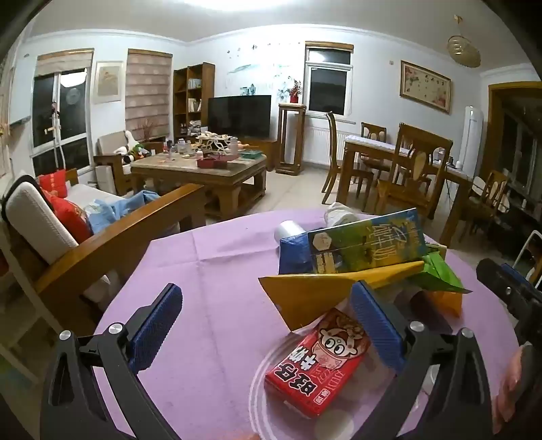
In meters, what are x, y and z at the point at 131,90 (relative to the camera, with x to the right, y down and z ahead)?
(-2.262, -2.297, 2.391)

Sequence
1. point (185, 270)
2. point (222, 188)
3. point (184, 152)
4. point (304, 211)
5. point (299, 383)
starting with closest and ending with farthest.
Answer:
point (299, 383) → point (185, 270) → point (304, 211) → point (222, 188) → point (184, 152)

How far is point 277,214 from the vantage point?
1.220ft

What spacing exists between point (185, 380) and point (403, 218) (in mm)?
272

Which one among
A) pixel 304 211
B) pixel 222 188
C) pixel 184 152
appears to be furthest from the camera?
pixel 184 152

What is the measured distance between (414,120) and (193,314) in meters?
3.811

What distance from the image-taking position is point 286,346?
0.579 feet

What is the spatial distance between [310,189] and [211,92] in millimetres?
2696

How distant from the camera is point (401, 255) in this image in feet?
0.601

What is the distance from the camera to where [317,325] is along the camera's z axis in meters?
0.171

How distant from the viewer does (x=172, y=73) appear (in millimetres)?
3015

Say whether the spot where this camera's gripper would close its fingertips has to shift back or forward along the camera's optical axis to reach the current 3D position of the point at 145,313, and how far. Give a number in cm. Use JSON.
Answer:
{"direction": "back", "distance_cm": 5.4}

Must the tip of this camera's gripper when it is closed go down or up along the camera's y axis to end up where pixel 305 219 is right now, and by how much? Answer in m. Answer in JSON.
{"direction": "up", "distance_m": 0.050}

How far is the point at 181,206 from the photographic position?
0.865m

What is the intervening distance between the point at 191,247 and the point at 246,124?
10.934 feet

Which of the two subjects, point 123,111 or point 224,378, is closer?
point 224,378

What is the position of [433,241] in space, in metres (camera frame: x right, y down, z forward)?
(0.337, 0.027, 0.324)

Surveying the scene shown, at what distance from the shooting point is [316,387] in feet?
0.392

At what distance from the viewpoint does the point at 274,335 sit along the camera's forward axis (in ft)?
0.609

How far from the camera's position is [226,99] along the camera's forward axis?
304.5 cm

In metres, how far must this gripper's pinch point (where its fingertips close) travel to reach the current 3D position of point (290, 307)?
0.073

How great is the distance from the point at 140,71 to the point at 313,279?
4.170 metres

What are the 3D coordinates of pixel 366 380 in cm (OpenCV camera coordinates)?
(8.8, 13.5, 13.4)

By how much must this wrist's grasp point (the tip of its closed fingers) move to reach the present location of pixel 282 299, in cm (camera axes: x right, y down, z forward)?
(1.4, 3.1, 5.6)

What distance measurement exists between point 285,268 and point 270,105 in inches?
129.69

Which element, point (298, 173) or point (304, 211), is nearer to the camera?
point (304, 211)

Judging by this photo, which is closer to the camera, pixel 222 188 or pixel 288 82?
pixel 222 188
